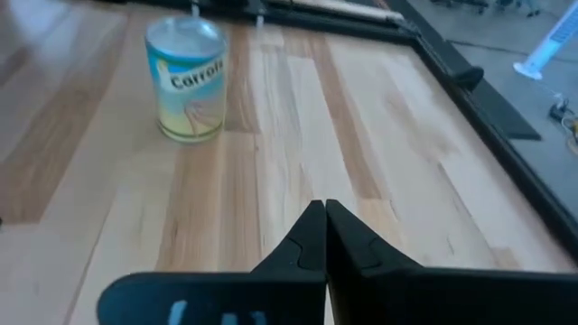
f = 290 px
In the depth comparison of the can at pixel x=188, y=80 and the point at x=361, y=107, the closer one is the can at pixel x=188, y=80.
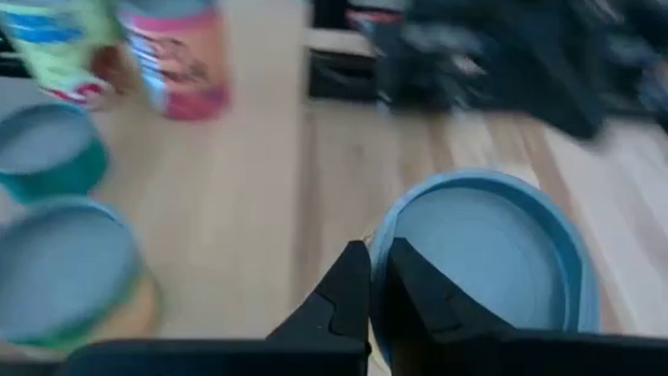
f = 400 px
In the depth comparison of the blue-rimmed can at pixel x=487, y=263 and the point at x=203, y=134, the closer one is the blue-rimmed can at pixel x=487, y=263.
